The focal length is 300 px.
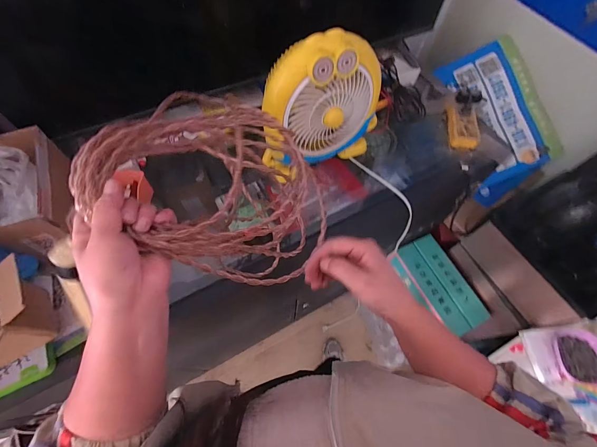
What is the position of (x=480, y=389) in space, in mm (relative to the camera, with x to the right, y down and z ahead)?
(189, 172, 309)

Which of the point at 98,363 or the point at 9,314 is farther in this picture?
the point at 9,314

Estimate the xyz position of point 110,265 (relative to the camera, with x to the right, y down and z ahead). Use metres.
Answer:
(-0.151, 0.034, 0.240)

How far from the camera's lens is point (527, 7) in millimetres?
804

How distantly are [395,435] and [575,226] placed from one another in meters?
0.83

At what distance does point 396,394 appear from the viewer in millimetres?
267

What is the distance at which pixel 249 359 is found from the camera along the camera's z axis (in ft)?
4.21

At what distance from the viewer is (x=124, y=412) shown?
0.833 ft

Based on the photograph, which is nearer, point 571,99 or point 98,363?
point 98,363

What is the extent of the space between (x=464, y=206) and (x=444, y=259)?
193 millimetres

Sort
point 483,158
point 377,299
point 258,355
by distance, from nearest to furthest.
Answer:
point 377,299, point 483,158, point 258,355

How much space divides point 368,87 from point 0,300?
658mm

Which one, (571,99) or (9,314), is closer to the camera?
(9,314)

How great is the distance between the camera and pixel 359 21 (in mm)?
787

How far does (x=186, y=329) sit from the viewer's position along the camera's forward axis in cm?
72.3

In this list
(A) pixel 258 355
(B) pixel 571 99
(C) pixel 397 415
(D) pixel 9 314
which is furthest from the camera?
(A) pixel 258 355

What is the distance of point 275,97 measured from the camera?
504 millimetres

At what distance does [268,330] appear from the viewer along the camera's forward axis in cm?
101.4

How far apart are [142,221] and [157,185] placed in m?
0.57

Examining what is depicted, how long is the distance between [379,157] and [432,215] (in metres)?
0.25

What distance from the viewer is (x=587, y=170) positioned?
2.460ft

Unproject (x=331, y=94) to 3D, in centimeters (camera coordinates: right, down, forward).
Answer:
(5.8, -22.2, 51.1)

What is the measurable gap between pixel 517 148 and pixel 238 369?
1287 millimetres
